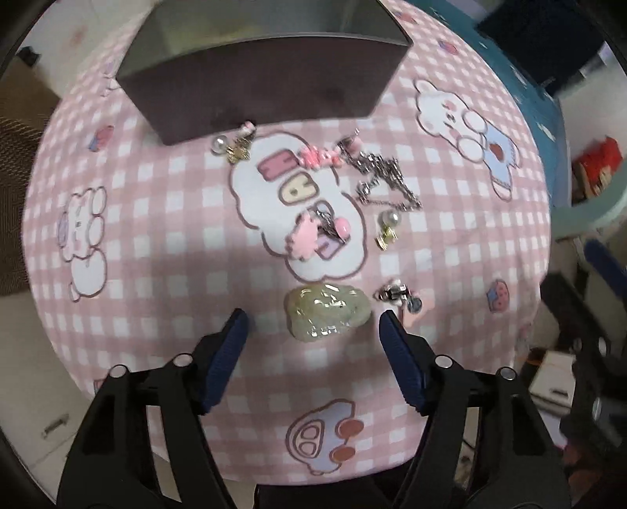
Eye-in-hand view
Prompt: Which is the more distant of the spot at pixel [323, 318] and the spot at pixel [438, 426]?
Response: spot at pixel [323, 318]

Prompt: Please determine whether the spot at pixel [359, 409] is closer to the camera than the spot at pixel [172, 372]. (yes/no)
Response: no

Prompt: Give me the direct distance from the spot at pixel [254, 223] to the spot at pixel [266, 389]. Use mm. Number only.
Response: 87

